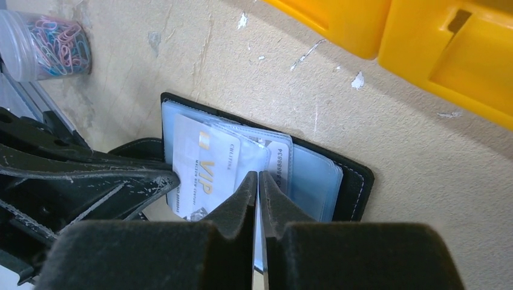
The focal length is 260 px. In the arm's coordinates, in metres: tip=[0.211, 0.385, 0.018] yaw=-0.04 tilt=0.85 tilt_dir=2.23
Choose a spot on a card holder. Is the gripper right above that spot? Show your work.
Card holder: at (357, 183)
Going straight down, the gripper lands at: (269, 170)
Error right in the picture ≈ 0.054 m
Error up in the picture ≈ 0.008 m (as if seen from straight overhead; perspective puts the point's pixel below the landing spot)
Picture right, in the arm's axes = (cos(yaw), sin(yaw)) = (cos(-0.04), sin(-0.04)) = (0.999, -0.040)
Picture up, in the arm's axes = (-sin(yaw), cos(yaw)) = (0.040, 0.999)
Move = error right × picture right + error up × picture up = 0.054 × (0.999, -0.040) + 0.008 × (0.040, 0.999) = (0.054, 0.006) m
Goal = tip + move = (0.211, 0.385) + (0.054, 0.006) = (0.265, 0.391) m
Distance to move = √(0.054² + 0.006²) = 0.054 m
Lined up (within 0.02 m)? 0.054 ≥ 0.02, so no
